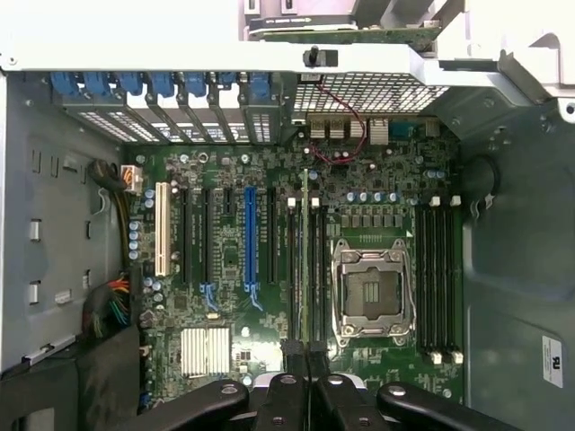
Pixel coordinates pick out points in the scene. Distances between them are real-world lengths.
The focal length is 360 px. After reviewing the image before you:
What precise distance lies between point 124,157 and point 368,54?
25.0 centimetres

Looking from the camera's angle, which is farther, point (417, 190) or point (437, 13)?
point (417, 190)

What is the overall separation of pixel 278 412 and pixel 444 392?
1.073 ft

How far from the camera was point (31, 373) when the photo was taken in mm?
199

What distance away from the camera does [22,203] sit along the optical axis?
0.677 feet

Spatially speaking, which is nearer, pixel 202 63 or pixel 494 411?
pixel 202 63

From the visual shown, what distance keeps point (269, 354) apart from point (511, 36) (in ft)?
1.381

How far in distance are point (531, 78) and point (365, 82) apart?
97 mm

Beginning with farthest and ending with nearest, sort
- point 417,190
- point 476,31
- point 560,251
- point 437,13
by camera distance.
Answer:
point 476,31 → point 417,190 → point 437,13 → point 560,251

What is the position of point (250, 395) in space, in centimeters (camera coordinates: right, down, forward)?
(-1.0, 4.8, 9.6)

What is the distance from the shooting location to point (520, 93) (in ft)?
0.705

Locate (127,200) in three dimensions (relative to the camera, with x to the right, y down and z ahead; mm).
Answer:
(-150, -18, 332)

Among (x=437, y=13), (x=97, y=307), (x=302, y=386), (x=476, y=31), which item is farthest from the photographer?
(x=476, y=31)

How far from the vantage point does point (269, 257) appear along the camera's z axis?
336mm

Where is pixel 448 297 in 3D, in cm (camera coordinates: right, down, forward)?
(15.8, 7.6, 34.3)

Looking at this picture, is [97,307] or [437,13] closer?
[97,307]

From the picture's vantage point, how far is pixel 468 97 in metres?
0.247

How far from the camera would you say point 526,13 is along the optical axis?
14.99 inches

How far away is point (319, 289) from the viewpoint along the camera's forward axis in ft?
1.111

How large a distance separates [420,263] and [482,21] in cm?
27.2

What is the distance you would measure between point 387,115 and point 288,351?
0.811 feet

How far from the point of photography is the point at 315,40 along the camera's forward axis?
298 millimetres

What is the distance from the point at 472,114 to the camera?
261 mm
